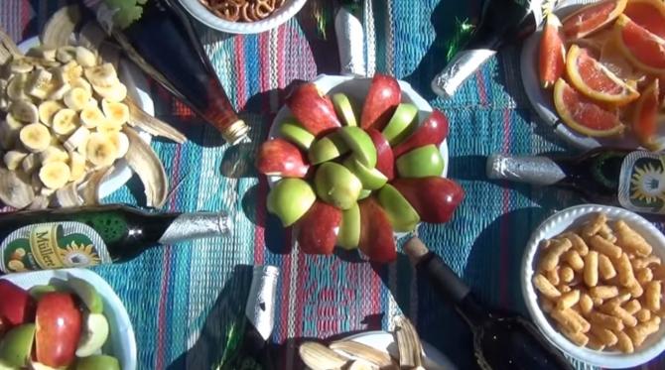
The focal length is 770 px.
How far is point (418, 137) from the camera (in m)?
0.881
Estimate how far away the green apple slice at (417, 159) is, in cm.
87.2
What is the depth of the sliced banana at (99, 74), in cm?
87.2
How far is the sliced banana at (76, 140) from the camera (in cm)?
84.6
